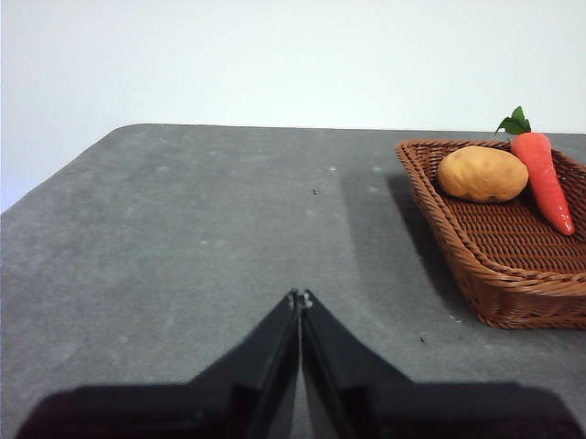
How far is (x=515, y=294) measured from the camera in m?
0.268

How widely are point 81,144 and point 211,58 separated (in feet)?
0.926

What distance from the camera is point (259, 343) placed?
0.095 m

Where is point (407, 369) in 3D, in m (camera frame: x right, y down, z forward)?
(0.071, 0.098, 0.275)

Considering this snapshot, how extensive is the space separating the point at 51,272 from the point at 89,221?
0.087 meters

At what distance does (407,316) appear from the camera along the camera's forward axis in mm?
319

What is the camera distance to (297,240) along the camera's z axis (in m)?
0.409

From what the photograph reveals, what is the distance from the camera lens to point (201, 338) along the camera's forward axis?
0.957 feet

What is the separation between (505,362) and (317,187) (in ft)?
0.980

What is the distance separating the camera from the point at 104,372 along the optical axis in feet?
0.868

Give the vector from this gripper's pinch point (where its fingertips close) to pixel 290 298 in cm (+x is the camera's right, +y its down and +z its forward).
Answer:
(-0.3, -0.3, -0.9)

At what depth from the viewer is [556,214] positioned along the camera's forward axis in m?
0.417

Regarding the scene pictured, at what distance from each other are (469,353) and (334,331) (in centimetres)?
22.7

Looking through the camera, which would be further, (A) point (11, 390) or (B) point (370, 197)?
(B) point (370, 197)

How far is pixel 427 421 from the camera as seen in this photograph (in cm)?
5.2

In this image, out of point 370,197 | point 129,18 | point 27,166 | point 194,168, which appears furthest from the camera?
point 27,166

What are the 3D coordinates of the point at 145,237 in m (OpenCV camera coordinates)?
(-0.150, 0.017, 0.404)

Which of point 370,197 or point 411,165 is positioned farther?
point 370,197

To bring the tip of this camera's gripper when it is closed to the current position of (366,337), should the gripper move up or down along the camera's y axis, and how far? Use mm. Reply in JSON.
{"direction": "down", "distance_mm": 57}

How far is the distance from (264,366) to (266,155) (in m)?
0.548

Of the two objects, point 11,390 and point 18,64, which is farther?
point 18,64

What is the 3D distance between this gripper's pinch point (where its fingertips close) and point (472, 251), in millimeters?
194

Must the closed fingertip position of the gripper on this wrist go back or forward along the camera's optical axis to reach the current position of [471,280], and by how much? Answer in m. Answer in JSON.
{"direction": "forward", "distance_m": 0.165}

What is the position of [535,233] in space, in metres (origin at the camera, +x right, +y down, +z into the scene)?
(0.233, 0.014, 0.415)

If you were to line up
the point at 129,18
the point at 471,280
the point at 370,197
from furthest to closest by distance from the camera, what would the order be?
1. the point at 129,18
2. the point at 370,197
3. the point at 471,280

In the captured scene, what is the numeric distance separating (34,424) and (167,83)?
722mm

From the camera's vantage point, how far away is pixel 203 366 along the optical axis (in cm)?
27.1
